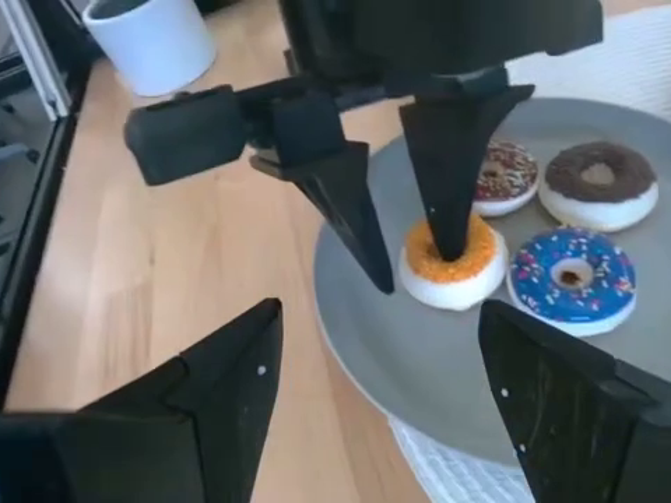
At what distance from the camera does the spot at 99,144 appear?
40.7cm
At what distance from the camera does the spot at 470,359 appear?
18.9cm
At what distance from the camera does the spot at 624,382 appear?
6.6cm
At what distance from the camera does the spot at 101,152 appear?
39.7cm
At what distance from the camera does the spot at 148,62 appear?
40.8cm
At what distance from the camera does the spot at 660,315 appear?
17.9cm
